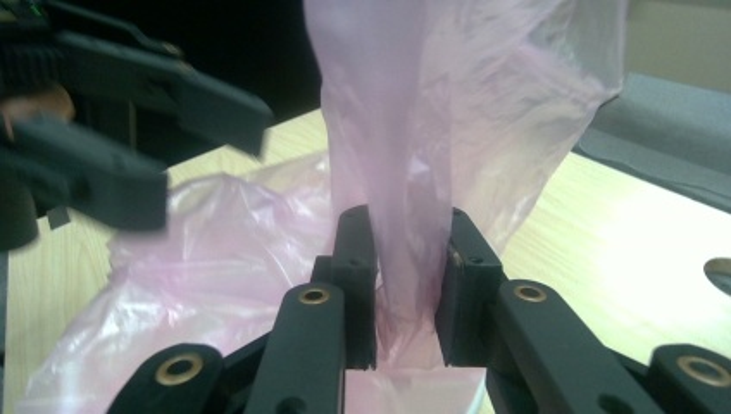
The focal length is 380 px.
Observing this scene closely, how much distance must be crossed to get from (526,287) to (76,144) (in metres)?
0.11

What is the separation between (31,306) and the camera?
354mm

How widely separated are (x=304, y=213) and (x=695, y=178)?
1.65 m

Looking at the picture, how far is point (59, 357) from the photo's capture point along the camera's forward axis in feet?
0.99

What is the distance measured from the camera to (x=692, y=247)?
33.9 cm

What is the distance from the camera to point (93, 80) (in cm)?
15.2

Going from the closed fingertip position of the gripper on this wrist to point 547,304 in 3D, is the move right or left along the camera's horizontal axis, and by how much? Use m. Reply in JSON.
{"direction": "right", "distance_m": 0.025}

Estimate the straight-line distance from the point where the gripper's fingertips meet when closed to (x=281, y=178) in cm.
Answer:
36.6

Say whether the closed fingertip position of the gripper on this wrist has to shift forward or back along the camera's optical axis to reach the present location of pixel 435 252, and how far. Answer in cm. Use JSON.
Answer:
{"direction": "back", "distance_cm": 2.6}

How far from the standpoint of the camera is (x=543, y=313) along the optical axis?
0.07 meters

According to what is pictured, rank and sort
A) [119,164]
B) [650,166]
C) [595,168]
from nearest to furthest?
[119,164] → [595,168] → [650,166]

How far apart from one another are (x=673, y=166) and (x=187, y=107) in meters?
1.84

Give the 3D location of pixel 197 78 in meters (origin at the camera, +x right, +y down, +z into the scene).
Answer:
(-0.070, -0.054, 0.156)

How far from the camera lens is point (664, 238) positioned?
0.35 m

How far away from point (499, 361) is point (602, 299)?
295 mm

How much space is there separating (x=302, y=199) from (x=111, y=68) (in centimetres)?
26.6

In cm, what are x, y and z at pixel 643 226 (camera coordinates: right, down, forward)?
(27.3, 2.0, 36.4)

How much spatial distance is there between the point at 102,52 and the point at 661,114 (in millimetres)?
2237

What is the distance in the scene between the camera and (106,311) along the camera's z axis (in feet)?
1.08

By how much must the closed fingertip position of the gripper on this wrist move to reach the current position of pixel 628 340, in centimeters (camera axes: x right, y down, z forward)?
(18.8, 9.4, 16.6)

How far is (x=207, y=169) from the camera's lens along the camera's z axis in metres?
0.51

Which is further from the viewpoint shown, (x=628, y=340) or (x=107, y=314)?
(x=107, y=314)

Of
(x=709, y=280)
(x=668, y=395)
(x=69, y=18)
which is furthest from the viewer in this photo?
(x=709, y=280)

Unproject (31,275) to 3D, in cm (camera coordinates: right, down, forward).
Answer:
(-34.6, 7.1, 38.6)

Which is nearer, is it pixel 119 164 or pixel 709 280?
pixel 119 164

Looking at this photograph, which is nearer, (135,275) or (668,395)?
(668,395)

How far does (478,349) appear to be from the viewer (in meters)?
0.08
